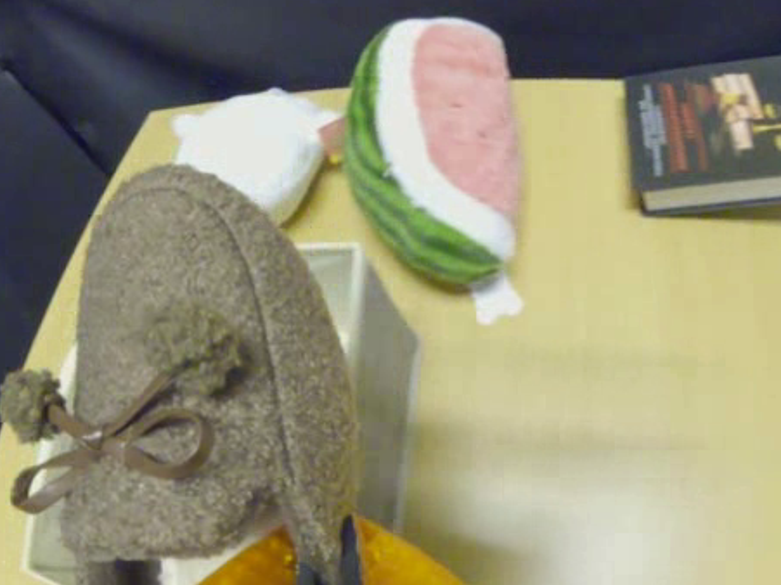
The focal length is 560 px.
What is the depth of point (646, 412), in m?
0.359
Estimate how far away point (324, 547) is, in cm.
11.7
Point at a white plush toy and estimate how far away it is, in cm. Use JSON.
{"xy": [248, 137], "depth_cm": 49.7}
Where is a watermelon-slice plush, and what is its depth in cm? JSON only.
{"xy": [433, 146], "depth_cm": 40.0}
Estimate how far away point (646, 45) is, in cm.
58.8
